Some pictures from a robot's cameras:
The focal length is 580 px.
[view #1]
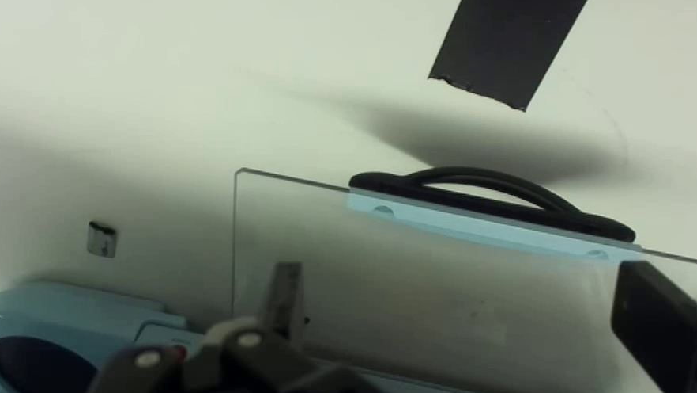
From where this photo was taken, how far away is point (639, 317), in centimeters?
14.6
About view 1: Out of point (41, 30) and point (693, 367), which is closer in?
point (693, 367)
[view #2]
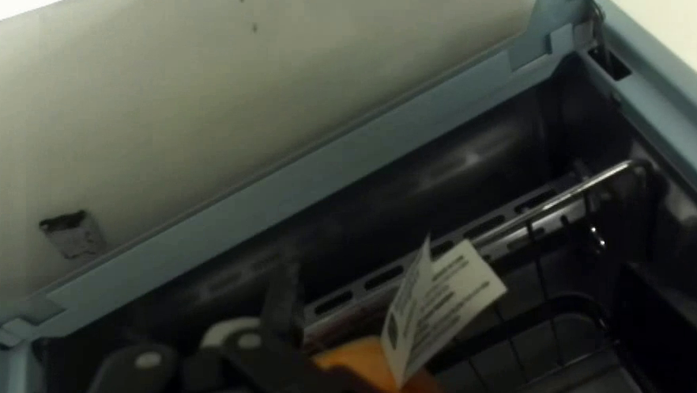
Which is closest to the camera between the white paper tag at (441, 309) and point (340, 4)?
white paper tag at (441, 309)
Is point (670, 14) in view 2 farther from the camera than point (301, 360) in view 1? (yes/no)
Yes.
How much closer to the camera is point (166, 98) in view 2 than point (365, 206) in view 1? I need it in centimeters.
5.7
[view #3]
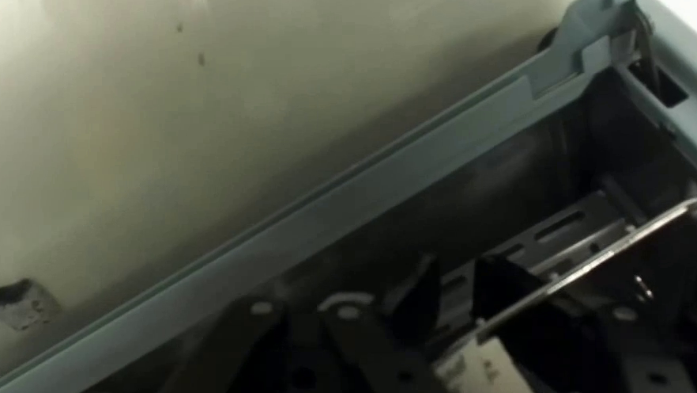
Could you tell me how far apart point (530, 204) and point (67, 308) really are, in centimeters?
18.9
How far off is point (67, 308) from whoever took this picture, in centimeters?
22.1
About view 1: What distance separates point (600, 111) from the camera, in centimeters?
27.7
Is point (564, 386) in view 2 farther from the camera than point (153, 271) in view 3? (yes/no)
Yes.
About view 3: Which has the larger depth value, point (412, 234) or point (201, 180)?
point (412, 234)
